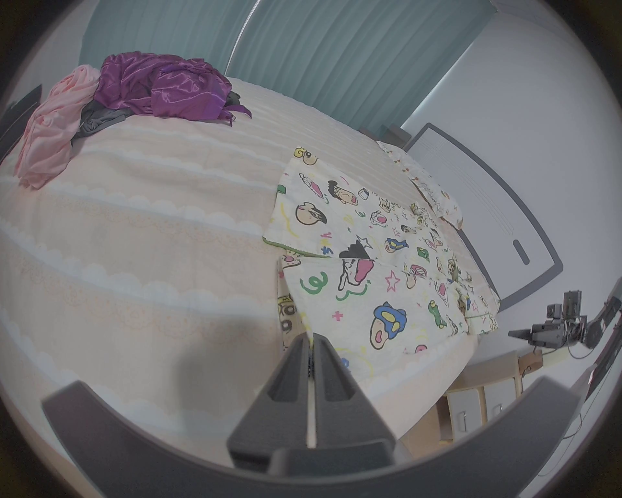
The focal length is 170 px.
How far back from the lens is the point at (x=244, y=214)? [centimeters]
16.3
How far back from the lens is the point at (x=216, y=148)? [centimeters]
20.5
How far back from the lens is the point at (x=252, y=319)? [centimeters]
11.1
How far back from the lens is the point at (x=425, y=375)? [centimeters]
14.8
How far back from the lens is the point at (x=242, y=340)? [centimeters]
9.9
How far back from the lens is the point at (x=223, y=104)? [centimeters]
22.8
